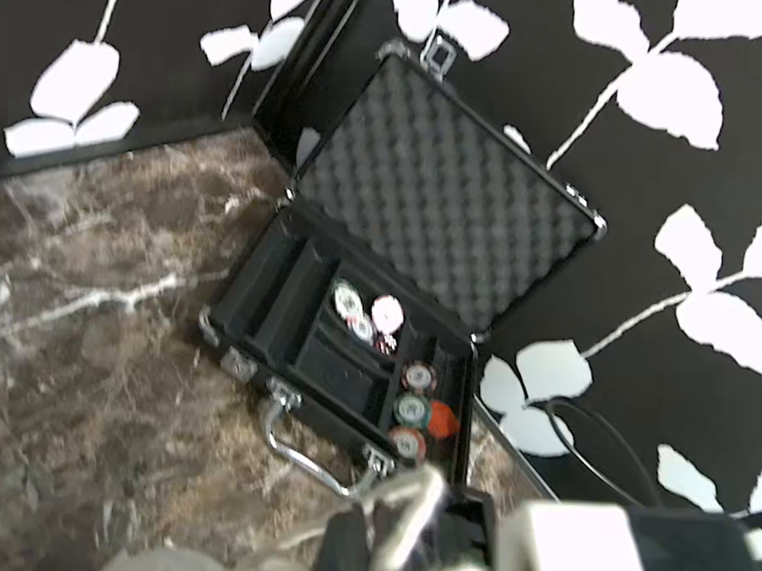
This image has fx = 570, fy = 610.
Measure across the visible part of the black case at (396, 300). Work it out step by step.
Physical size ≈ 36.9 cm
Edges: (288, 458), (508, 138)
Size in pixels = √((508 - 288)² + (458 - 138)²) = 388 px
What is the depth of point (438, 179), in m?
0.64
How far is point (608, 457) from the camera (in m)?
0.70
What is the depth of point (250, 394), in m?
0.52
